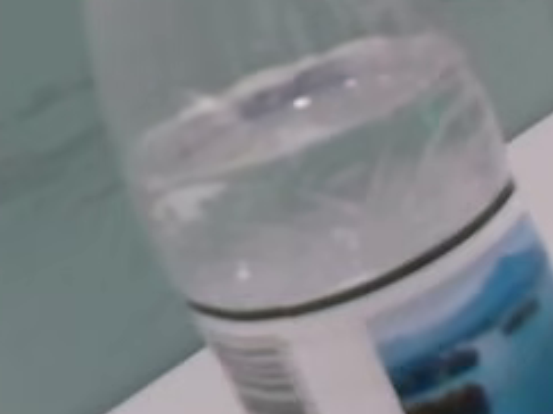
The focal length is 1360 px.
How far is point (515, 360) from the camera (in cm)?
22.8
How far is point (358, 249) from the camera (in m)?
0.218
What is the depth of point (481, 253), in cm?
22.4
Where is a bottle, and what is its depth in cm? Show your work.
Pixel: (312, 151)
Opposite edges: (148, 228), (468, 69)
Apparent size = sqrt((468 - 148)^2 + (228 - 69)^2) = 357 px
Real size ≈ 6.0 cm
Depth = focal length * real size / apparent size = 1360 * 6.0 / 357 = 22.9 cm
